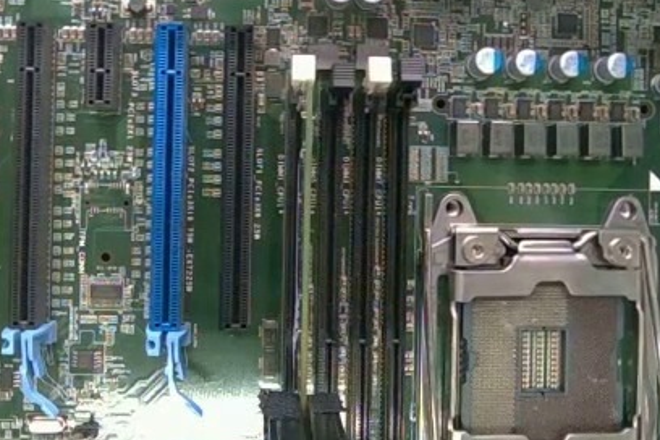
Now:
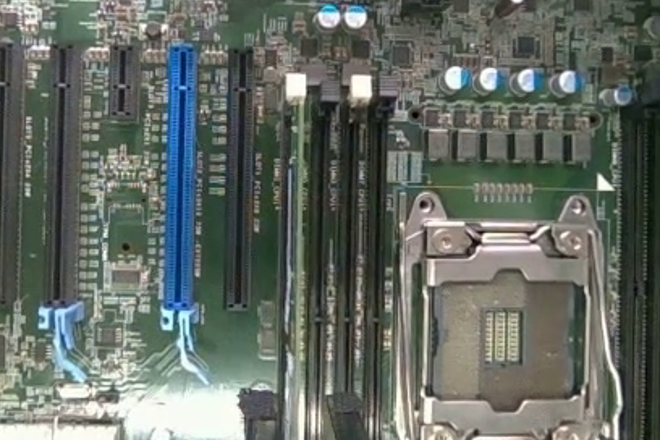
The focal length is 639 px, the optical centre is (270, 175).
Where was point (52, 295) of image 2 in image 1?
[19, 314]
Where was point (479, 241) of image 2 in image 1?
[515, 250]
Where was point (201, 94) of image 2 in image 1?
[193, 80]
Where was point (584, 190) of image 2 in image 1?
[634, 190]
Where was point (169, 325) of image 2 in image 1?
[155, 349]
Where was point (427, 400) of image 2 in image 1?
[456, 434]
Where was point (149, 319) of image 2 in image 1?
[133, 341]
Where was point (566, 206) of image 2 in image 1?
[614, 209]
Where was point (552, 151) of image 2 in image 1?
[598, 145]
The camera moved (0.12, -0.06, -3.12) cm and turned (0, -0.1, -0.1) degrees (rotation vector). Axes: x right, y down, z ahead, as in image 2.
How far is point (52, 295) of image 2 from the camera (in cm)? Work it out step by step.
Same point in image 1: (19, 314)
Lens distortion: small
Corrected for the turn = (19, 314) rotated by (0, 0.1, 0.1) degrees = (20, 313)
Shift in x = 20 - 52 = -32 px
Pixels from centre = 20 - 270 = -250 px
Depth = (focal length * move right - pixels from centre * move ahead) / shift = (639 * 0.12 - (-250) * (-3.12)) / (-32) = (76.68 - 780) / (-32) = -703.32 / (-32) = 22.0 cm
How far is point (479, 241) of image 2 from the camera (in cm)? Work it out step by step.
Same point in image 1: (515, 250)
Lens distortion: small
Corrected for the turn = (515, 250) rotated by (0, 0.1, 0.1) degrees = (516, 250)
Shift in x = 516 - 479 = 37 px
Pixels from centre = 516 - 270 = 246 px
Depth = (focal length * move right - pixels from centre * move ahead) / shift = (639 * 0.12 - 246 * (-3.12)) / 37 = (76.68 - (-767.52)) / 37 = 844.2 / 37 = 22.8 cm
